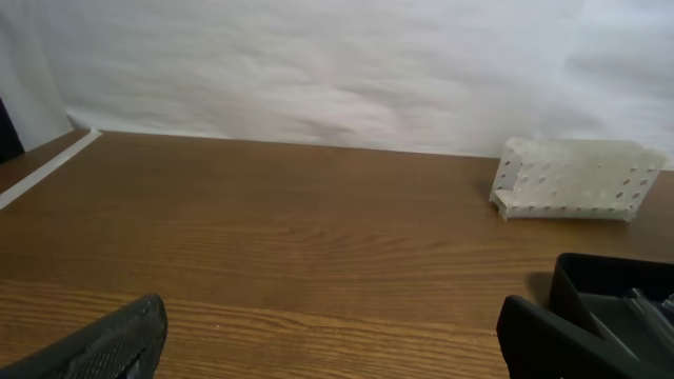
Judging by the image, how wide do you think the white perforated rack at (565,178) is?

About 100 mm

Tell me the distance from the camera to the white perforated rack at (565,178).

About 422 mm

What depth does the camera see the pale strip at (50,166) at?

About 539 mm

